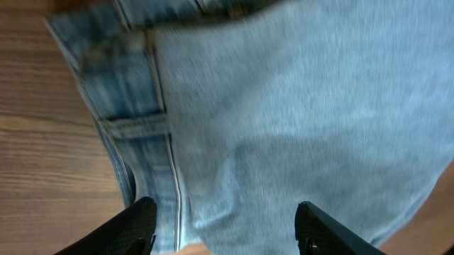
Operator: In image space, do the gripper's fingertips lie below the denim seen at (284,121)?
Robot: yes
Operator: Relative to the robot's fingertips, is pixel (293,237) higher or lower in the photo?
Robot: lower
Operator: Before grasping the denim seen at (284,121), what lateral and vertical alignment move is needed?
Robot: right by 3.8 cm, up by 1.0 cm
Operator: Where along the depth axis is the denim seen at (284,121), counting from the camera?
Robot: roughly 15.0 cm
